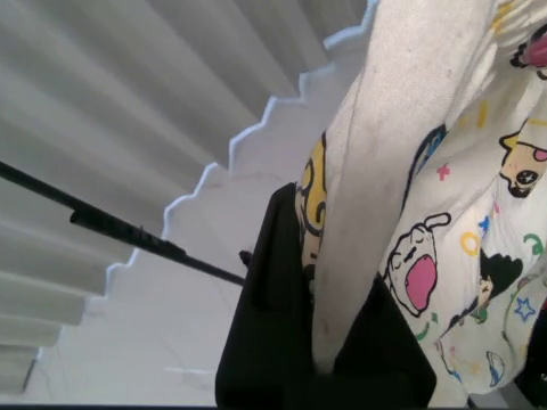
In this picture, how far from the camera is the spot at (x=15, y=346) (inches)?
60.0in.
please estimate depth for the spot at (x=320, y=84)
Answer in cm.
148.8cm.
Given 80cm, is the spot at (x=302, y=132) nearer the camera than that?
No.
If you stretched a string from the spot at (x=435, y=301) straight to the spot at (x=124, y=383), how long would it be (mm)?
1491mm.
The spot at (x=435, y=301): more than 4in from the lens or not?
Yes.
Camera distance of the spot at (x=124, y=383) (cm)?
135.4cm.
